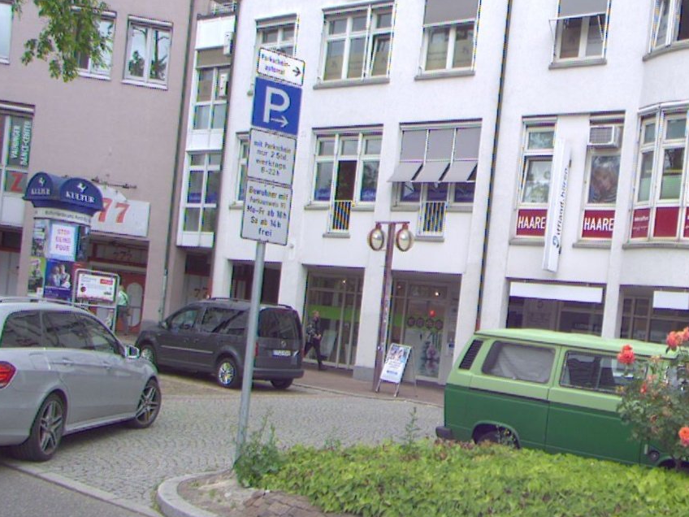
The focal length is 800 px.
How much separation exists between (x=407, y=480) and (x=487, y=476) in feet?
2.09

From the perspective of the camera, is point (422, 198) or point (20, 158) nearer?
point (422, 198)

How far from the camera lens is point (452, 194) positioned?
2140 cm

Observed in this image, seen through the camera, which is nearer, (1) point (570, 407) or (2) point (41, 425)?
(2) point (41, 425)

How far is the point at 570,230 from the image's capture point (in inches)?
737

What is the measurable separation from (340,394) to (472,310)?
4085 millimetres

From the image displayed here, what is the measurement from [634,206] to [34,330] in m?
13.5

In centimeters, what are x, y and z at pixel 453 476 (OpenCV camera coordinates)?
(84, 162, 609)

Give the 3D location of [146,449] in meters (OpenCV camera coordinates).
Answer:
(-2.20, 2.11, 9.57)

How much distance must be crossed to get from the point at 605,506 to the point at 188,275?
94.2ft

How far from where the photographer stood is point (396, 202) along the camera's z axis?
22496mm

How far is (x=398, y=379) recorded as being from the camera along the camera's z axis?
1880 cm

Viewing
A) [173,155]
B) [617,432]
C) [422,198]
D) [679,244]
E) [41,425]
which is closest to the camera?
[41,425]

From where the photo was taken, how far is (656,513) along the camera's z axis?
516cm

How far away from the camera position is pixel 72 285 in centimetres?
2089

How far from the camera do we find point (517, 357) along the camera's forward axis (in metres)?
9.89

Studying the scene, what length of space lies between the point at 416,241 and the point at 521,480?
52.4ft

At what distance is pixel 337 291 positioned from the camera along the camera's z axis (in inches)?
1064

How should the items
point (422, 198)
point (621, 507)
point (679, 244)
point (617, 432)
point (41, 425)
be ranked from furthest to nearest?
point (422, 198)
point (679, 244)
point (617, 432)
point (41, 425)
point (621, 507)

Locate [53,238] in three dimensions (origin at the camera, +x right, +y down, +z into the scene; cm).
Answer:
(-664, -35, 2079)

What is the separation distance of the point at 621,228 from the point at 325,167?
413 inches

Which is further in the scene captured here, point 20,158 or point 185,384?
point 20,158

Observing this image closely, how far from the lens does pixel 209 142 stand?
97.3 ft
